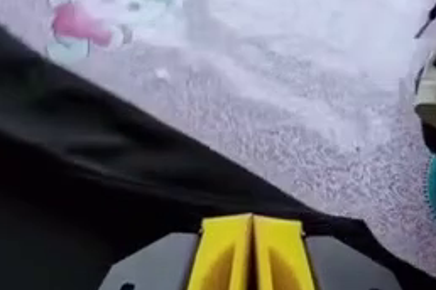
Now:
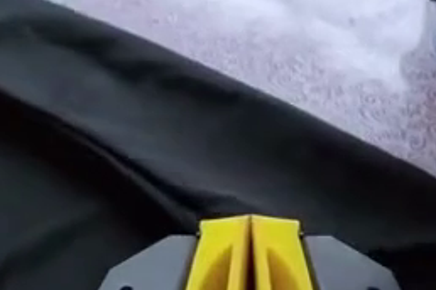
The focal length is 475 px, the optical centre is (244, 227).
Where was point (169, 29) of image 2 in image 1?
[190, 123]
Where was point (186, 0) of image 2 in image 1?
[204, 95]
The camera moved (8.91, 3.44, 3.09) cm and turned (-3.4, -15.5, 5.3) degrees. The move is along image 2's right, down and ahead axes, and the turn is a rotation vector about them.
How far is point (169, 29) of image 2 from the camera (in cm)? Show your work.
In image 1: (190, 123)
Lens distortion: too large to triangulate
Depth ≈ 28.4 cm
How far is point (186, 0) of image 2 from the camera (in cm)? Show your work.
In image 1: (204, 95)
Lens distortion: too large to triangulate
Depth ≈ 29.2 cm
